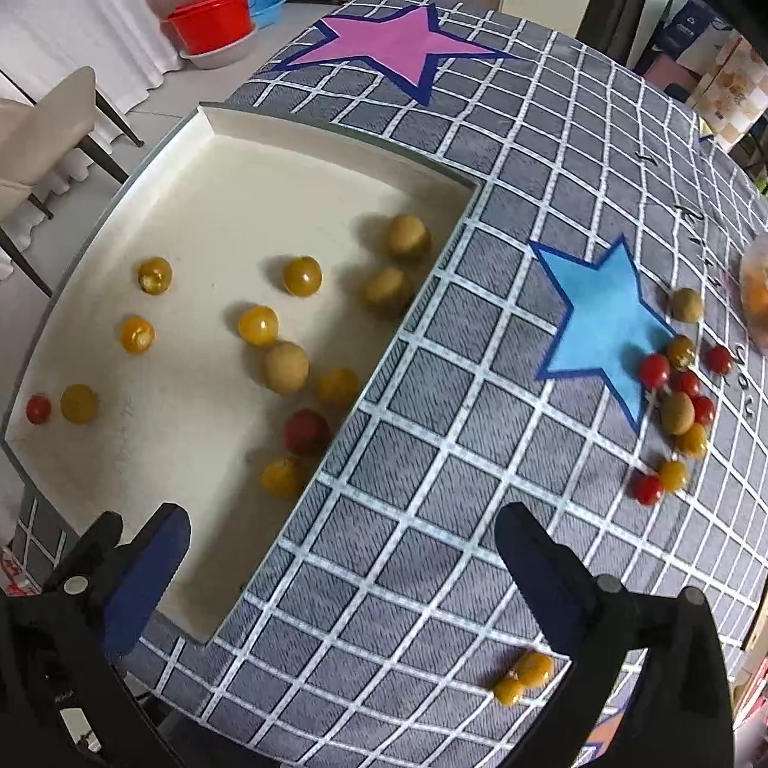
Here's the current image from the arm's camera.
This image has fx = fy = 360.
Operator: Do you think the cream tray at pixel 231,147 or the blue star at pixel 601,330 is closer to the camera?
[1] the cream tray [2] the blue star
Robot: 2
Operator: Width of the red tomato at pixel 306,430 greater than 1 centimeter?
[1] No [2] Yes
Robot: 2
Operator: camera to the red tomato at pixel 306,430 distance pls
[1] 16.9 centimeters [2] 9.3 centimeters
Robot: 1
